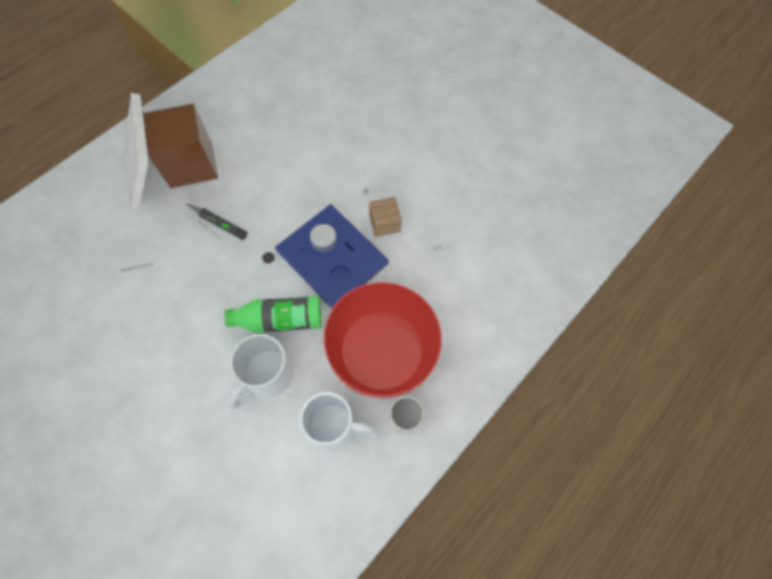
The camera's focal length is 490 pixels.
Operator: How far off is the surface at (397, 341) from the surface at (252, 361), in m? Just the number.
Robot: 0.233
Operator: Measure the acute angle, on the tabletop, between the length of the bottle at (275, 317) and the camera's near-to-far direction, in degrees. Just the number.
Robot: 81
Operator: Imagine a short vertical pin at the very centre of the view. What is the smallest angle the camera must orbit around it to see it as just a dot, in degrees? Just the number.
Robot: 22
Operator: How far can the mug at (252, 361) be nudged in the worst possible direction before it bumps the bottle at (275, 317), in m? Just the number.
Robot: 0.023
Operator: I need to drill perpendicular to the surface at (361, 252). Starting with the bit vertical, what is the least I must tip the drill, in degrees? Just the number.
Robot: 1
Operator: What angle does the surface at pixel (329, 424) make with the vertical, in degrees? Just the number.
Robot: 90
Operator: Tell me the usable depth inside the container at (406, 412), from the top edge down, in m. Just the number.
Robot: 0.077
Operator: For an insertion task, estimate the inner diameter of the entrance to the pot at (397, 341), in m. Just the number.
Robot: 0.172
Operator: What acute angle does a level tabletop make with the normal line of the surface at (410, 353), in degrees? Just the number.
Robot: 90
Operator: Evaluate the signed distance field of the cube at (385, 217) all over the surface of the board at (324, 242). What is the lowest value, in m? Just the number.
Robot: 0.017
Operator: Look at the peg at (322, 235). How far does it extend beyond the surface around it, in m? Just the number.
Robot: 0.021
